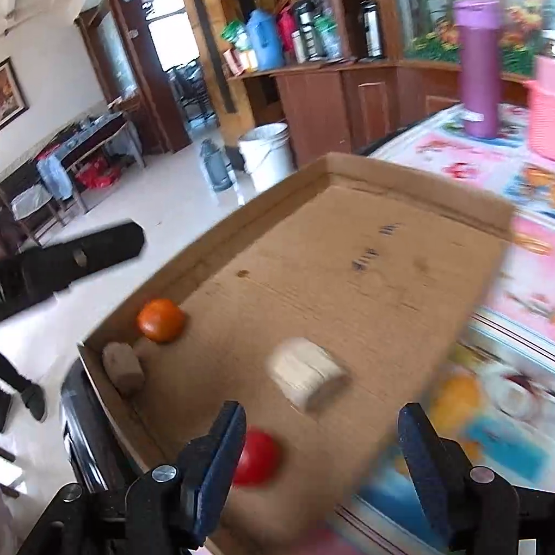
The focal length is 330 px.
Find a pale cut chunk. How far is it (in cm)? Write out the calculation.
Position in the image: (309, 373)
Edge pixels: (284, 395), (327, 351)
Span in pixels = sqrt((327 - 284)**2 + (395 - 351)**2) = 62 px
Physical span ~ 3.3 cm
Distance = focal length * physical span / span in pixels = 330 * 3.3 / 62 = 17.6 cm
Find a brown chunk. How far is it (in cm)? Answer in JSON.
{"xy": [123, 367], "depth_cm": 20.0}
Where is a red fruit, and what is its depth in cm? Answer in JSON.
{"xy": [260, 457], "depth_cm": 14.7}
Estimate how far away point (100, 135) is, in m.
2.455
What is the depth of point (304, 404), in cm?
16.3
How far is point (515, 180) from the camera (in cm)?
31.0
